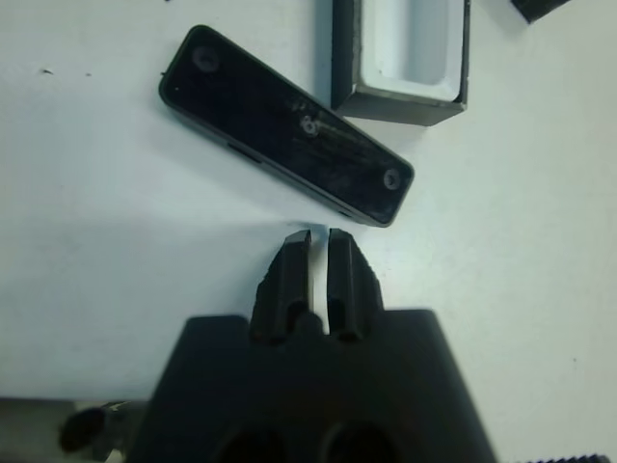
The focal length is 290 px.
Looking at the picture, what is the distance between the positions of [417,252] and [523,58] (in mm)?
115

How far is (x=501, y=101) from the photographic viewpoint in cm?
14.3

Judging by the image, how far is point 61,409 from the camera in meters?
0.102

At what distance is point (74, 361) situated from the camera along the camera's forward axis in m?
0.102

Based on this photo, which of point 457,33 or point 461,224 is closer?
point 457,33

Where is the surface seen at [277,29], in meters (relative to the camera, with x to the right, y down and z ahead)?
(-0.016, -0.084, 0.109)

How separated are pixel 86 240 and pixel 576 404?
285 mm

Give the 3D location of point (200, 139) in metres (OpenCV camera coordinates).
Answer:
(-0.044, -0.040, 0.107)

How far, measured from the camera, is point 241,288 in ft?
0.382

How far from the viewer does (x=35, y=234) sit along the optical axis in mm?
95

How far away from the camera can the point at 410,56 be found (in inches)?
4.70

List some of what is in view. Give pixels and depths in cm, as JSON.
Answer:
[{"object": "box", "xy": [401, 55], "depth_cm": 12.1}]

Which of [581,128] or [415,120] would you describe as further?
[581,128]

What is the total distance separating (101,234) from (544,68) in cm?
22.2

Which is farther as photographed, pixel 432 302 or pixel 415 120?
pixel 432 302

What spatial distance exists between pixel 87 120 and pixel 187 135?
0.104 feet

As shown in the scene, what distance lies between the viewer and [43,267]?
0.318ft

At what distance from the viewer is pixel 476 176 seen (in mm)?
143
